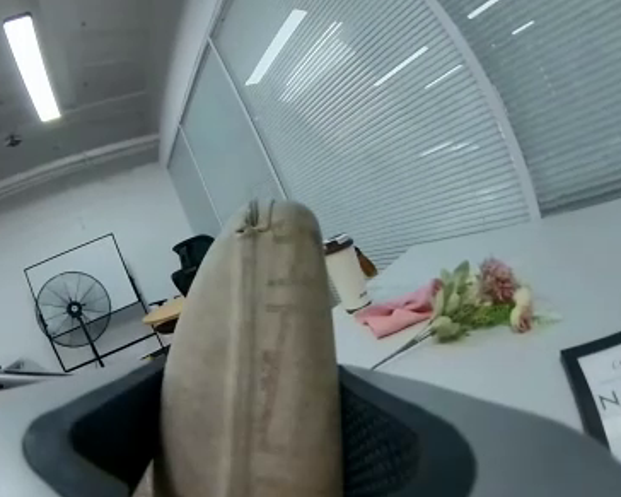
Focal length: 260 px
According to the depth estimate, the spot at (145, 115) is 2759 mm from the camera.
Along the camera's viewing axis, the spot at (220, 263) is 89 mm out.
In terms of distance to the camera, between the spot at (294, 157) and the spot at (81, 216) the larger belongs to the spot at (81, 216).
